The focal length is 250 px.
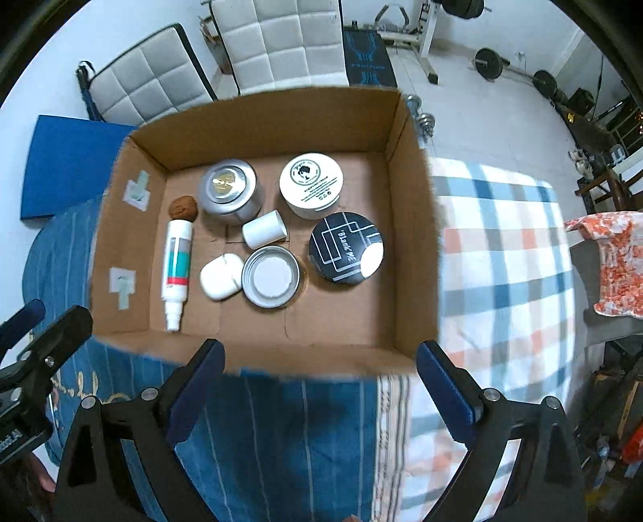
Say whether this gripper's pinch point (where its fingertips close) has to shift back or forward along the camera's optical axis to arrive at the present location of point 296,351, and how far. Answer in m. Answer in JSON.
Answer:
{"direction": "forward", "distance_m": 0.098}

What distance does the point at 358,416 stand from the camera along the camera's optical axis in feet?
0.809

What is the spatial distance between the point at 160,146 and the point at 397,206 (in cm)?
31.3

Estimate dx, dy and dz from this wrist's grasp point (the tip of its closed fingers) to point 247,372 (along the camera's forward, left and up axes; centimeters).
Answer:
(2.6, 5.2, -3.3)

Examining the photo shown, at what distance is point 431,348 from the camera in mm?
94

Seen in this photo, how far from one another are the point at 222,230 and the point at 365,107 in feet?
0.725

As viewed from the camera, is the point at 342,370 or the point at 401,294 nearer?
the point at 342,370

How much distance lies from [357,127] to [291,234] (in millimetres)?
147

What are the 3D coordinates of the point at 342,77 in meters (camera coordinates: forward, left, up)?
(0.681, -0.077, 0.695)

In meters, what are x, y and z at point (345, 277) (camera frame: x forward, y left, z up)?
(0.239, -0.023, -0.006)

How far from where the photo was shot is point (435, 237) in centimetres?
16.3

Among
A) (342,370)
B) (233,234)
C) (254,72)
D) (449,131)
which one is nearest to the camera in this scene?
(342,370)

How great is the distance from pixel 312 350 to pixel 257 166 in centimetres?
23.7

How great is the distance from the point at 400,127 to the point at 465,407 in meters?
0.244

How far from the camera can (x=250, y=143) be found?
0.271m

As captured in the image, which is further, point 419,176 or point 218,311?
point 218,311

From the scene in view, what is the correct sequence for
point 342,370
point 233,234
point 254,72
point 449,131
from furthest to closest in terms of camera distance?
point 449,131, point 254,72, point 233,234, point 342,370

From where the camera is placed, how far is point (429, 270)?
0.569ft

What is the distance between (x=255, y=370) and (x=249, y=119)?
251 millimetres

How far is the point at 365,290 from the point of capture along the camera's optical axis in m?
0.265

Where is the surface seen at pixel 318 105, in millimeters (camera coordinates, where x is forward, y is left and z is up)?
(214, 2, 171)

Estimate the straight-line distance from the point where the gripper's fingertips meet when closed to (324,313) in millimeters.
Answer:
137

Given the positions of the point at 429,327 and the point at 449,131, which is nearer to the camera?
the point at 429,327

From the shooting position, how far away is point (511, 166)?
3.351 ft

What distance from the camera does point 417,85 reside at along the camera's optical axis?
3.750 feet

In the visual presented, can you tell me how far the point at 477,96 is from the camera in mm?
1119

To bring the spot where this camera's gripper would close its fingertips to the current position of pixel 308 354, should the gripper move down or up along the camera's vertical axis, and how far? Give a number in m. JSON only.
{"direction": "down", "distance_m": 0.040}
